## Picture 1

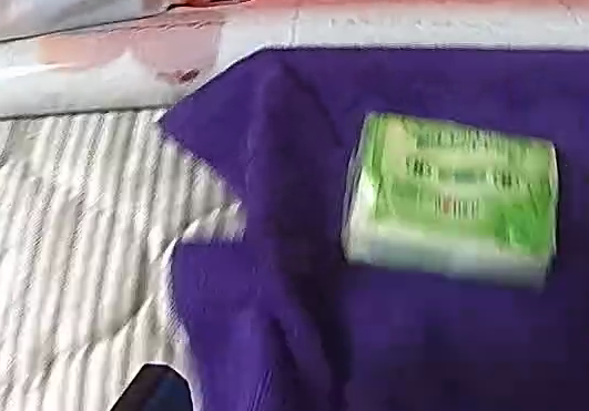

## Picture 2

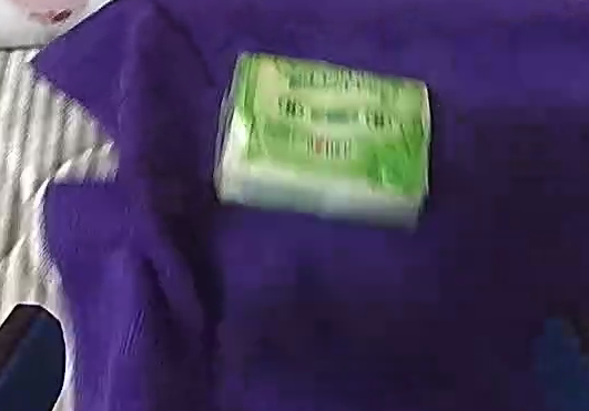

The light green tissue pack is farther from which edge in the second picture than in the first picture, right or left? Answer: right
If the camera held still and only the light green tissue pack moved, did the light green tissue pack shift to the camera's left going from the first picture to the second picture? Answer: yes
